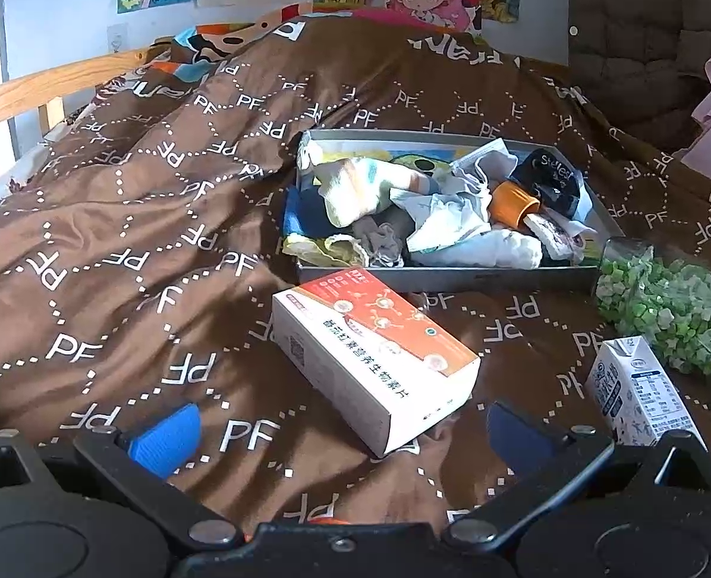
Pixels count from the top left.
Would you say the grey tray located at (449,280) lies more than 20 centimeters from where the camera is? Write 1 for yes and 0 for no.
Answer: 1
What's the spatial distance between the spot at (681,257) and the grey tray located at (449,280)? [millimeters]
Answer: My estimate is 239 millimeters.
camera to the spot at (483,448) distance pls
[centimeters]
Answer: It's about 27.1 centimeters away.
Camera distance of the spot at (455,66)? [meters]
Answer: Somewhere near 0.659 meters.
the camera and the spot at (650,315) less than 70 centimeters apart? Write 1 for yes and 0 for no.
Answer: 1
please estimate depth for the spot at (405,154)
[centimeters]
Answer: 57.3 centimeters from the camera.
